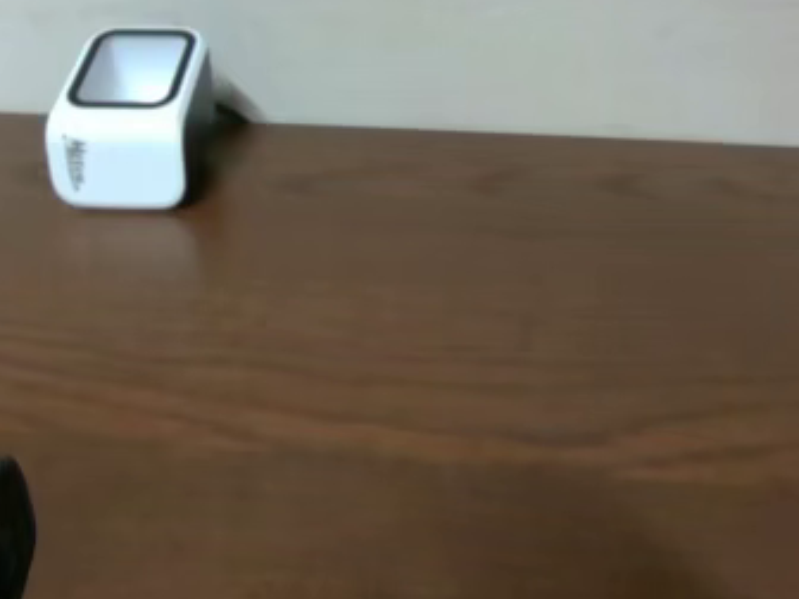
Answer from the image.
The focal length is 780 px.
the boxy white scanner lateral side: left
end effector to the boxy white scanner axial: 386mm
